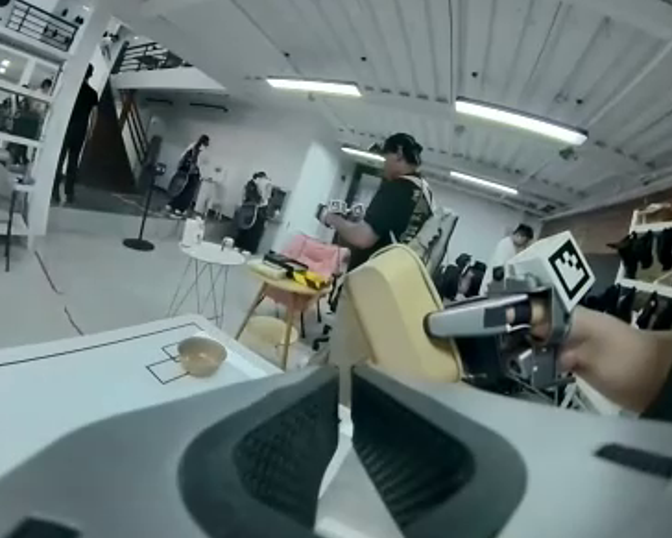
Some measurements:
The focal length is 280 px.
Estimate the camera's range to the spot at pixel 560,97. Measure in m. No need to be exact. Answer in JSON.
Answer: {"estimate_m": 1.8}
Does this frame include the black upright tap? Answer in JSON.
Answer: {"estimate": false}
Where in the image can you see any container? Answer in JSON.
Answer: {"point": [396, 307]}
